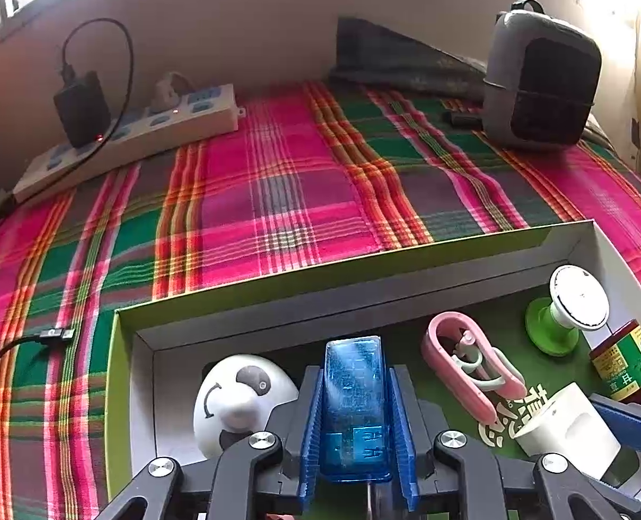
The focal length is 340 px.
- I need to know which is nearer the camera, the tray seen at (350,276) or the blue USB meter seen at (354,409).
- The blue USB meter
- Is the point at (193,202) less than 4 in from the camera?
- No
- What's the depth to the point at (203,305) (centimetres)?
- About 12.6 cm
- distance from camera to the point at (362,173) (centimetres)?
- About 22.3 cm
